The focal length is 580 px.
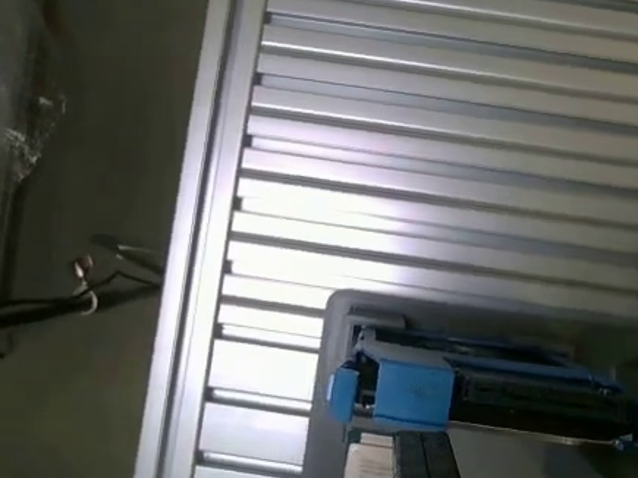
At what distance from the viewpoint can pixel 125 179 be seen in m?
1.229

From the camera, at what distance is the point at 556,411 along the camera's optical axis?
195 mm

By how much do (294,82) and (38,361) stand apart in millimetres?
1111

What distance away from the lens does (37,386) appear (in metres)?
1.259

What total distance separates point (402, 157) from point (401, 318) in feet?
0.335

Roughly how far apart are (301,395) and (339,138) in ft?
0.527

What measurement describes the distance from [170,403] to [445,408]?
230mm

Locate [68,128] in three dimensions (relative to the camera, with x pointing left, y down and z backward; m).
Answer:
(0.521, -0.232, -1.252)

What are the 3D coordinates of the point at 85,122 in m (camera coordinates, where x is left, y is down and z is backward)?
(0.483, -0.244, -1.246)

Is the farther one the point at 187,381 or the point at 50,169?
the point at 50,169

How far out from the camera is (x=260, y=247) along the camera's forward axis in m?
0.366

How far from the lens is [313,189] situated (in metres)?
0.363

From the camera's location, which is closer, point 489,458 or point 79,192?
point 489,458

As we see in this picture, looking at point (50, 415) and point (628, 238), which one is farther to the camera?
point (50, 415)

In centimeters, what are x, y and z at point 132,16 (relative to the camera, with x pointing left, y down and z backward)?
(39.0, -46.9, -124.5)

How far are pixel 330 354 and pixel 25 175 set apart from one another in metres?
1.028

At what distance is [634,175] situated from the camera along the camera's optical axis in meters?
0.337

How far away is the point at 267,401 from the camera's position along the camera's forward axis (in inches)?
14.29

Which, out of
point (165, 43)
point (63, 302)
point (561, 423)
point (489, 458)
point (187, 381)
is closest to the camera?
point (561, 423)

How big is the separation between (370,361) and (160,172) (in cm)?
108.0

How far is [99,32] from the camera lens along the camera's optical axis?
4.113ft

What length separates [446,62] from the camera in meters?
0.353

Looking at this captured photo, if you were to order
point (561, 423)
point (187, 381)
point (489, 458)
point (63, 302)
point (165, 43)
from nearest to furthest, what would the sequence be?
point (561, 423) < point (489, 458) < point (187, 381) < point (63, 302) < point (165, 43)
